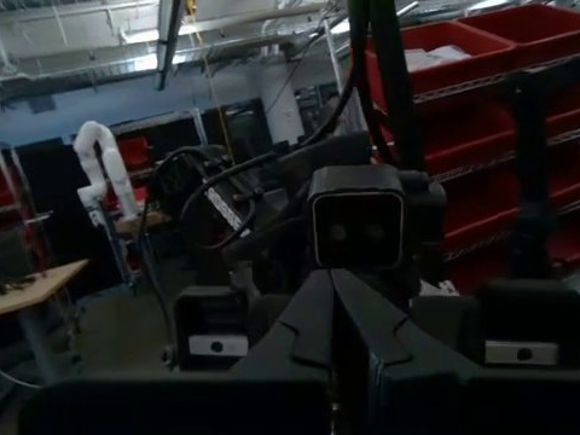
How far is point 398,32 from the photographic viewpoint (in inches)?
22.95

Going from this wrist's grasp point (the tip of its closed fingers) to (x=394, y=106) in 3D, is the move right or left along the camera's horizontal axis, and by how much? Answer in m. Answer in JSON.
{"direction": "right", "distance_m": 0.152}

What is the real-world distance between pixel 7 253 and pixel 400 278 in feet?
10.72

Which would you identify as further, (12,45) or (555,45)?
(12,45)

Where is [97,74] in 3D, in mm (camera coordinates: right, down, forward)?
(-1930, -1434, 3894)

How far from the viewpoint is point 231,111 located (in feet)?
14.81

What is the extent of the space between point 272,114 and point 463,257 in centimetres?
343.3

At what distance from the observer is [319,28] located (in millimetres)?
4593

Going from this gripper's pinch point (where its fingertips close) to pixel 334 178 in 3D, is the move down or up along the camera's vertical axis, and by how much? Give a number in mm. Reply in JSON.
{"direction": "up", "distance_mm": 40}

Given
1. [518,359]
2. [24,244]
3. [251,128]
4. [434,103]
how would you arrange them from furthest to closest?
1. [251,128]
2. [24,244]
3. [434,103]
4. [518,359]

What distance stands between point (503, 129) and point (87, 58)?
12.109 ft

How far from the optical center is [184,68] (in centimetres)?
435.0

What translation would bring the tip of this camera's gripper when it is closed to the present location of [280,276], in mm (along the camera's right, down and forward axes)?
(-16, 25, 191)

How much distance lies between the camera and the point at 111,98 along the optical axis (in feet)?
13.50

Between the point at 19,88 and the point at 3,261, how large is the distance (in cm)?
202.5

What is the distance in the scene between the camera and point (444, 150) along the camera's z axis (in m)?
1.60

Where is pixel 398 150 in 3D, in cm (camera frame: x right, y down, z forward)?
(17.1, -10.6, 62.1)

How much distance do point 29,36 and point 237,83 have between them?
2036 millimetres

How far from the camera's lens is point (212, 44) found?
4.22 metres

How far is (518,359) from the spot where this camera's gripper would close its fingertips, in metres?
0.11

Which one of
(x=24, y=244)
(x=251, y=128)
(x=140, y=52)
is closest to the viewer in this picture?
(x=24, y=244)

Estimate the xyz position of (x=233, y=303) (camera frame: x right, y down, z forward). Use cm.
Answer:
(-2.7, 4.2, 19.1)

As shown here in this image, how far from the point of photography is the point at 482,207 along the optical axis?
5.773 feet

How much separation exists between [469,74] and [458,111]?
0.556ft

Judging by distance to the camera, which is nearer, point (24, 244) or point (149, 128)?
point (24, 244)

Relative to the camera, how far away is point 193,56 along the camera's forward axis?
167.88 inches

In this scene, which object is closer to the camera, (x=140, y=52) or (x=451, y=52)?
(x=451, y=52)
